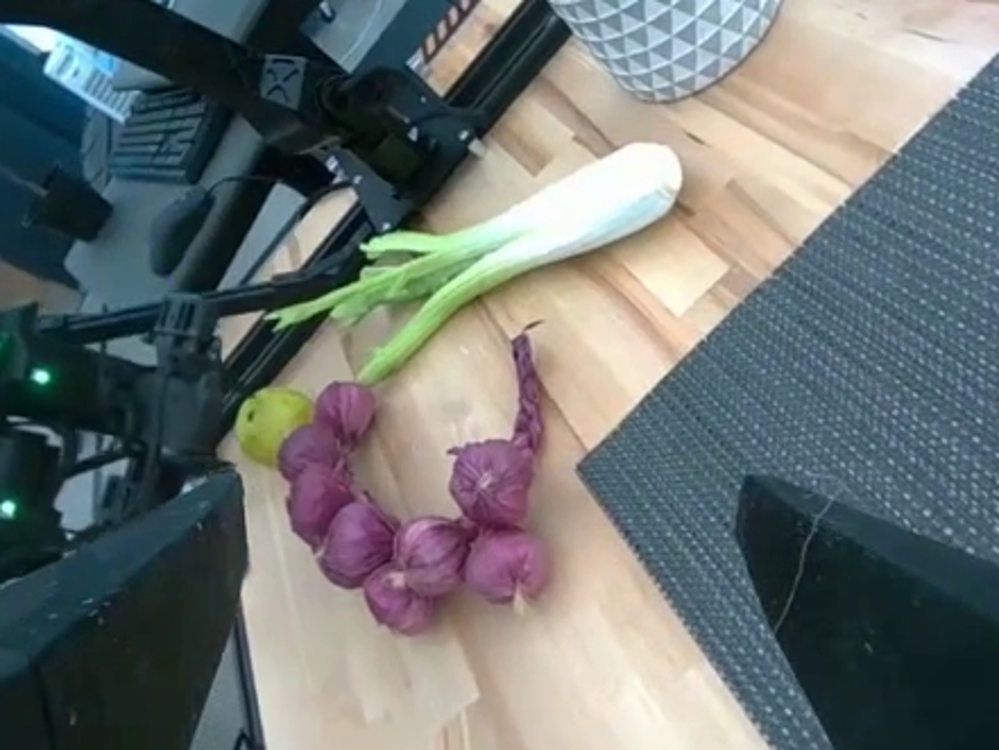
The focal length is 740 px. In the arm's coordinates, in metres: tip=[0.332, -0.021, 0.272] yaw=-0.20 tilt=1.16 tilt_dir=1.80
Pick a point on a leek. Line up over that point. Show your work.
Leek: at (612, 198)
Where the gripper would land: (982, 747)
Gap right in the picture ≈ -0.073 m
Gap up in the picture ≈ 0.317 m
Picture right, in the arm's axes = (cos(yaw), sin(yaw)) = (cos(-0.20), sin(-0.20)) = (0.980, -0.199)
Picture up, in the arm's axes = (-sin(yaw), cos(yaw)) = (0.199, 0.980)
Move = gap right · picture right + gap up · picture up = -0.073 · (0.980, -0.199) + 0.317 · (0.199, 0.980) = (-0.008, 0.325) m
Goal = tip + move = (0.332, -0.021) + (-0.008, 0.325) = (0.324, 0.304) m
Distance to move = √((-0.008)² + 0.325²) = 0.325 m
Already lined up (within 0.02 m)? 0.325 ≥ 0.02, so no
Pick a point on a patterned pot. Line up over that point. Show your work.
Patterned pot: at (669, 21)
Where the gripper would land: (982, 747)
Gap right in the picture ≈ 0.000 m
Gap up in the picture ≈ 0.399 m
Picture right, in the arm's axes = (cos(yaw), sin(yaw)) = (cos(-0.20), sin(-0.20)) = (0.980, -0.199)
Picture up, in the arm's axes = (-sin(yaw), cos(yaw)) = (0.199, 0.980)
Move = gap right · picture right + gap up · picture up = 0.000 · (0.980, -0.199) + 0.399 · (0.199, 0.980) = (0.079, 0.391) m
Goal = tip + move = (0.332, -0.021) + (0.079, 0.391) = (0.411, 0.370) m
Distance to move = √(0.079² + 0.391²) = 0.399 m
Already lined up (within 0.02 m)? 0.399 ≥ 0.02, so no
